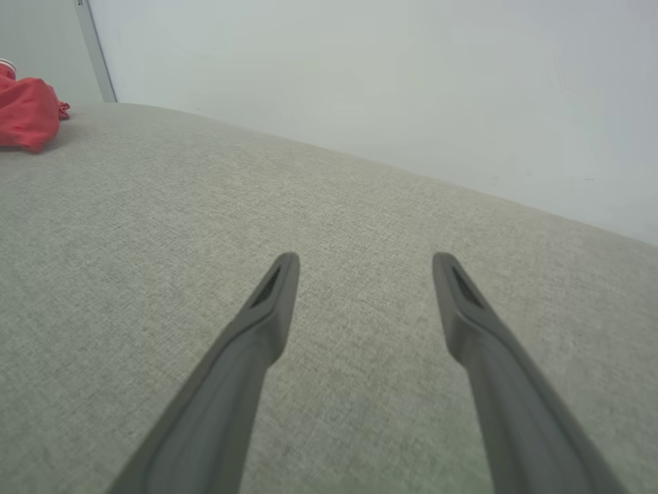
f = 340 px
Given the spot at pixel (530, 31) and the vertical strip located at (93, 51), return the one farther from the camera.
vertical strip located at (93, 51)

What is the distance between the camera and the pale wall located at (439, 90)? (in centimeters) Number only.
44.7

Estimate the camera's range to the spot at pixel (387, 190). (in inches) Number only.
10.7

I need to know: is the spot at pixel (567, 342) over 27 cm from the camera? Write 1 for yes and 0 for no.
0

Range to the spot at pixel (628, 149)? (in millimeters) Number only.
351

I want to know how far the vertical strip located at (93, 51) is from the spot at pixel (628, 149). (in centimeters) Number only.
112.2

